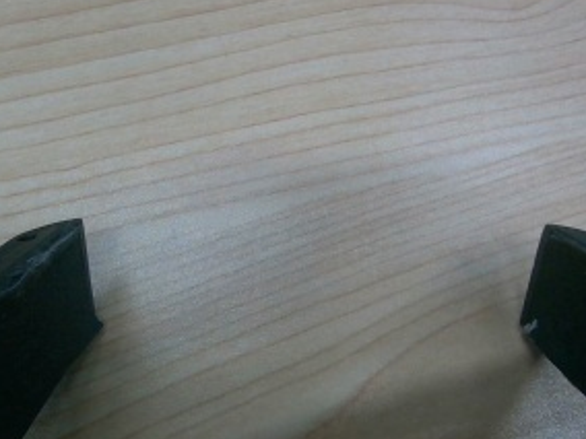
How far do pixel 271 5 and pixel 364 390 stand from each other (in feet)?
0.37

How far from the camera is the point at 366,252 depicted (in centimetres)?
10.8

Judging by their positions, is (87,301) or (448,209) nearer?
(87,301)

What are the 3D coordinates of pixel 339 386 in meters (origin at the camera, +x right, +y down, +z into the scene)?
(0.010, 0.036, 0.095)

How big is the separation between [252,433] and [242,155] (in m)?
0.07

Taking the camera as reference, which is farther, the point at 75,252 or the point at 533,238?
the point at 533,238

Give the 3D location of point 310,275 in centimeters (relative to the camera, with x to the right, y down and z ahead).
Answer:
(0.4, 1.3, 10.5)

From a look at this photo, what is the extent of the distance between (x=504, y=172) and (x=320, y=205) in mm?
48

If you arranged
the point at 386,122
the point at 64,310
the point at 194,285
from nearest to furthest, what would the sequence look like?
the point at 64,310
the point at 194,285
the point at 386,122

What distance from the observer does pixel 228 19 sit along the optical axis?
135mm

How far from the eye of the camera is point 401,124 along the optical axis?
12.2cm

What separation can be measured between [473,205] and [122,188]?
0.09 meters

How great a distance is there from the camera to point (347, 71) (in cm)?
12.9

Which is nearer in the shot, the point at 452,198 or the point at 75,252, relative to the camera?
the point at 75,252

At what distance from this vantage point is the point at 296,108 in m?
0.12

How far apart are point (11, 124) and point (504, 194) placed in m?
0.13

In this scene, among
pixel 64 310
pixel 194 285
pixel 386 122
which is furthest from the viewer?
pixel 386 122

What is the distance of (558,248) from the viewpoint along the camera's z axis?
0.08 meters

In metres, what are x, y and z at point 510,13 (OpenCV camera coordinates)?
(0.066, -0.063, 0.141)

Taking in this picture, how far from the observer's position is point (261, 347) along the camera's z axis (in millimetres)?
98

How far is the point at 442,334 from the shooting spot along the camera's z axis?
0.10 meters

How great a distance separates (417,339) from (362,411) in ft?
0.07

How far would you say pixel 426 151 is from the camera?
11.9 cm
